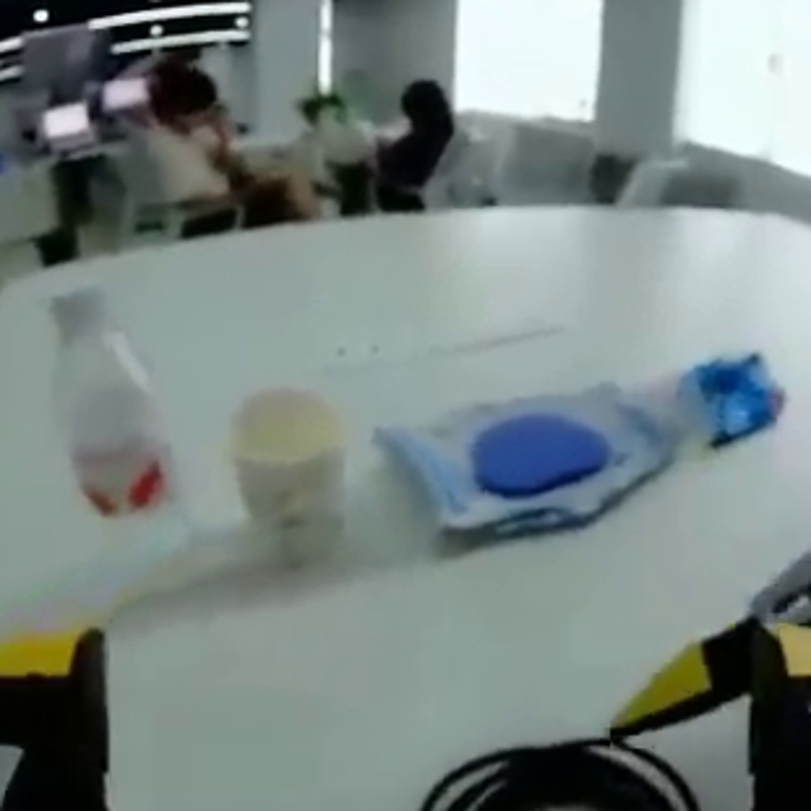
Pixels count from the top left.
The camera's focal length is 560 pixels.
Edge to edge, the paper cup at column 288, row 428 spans 0.06 m.
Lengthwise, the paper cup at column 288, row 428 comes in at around 0.10 m.
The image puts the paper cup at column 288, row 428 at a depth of 0.30 m.
